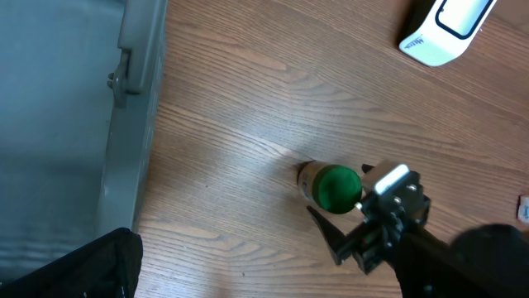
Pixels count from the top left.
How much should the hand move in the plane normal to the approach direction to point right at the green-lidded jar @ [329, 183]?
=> 0.086 m right, 0.128 m down
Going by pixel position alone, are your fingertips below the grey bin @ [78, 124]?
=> yes
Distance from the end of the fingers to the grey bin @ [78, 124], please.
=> 0.372 m
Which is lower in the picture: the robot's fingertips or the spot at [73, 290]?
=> the spot at [73, 290]
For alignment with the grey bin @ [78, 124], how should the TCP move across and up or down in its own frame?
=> 0.254 m left, 0.055 m down
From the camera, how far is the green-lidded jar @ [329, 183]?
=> 0.362 m
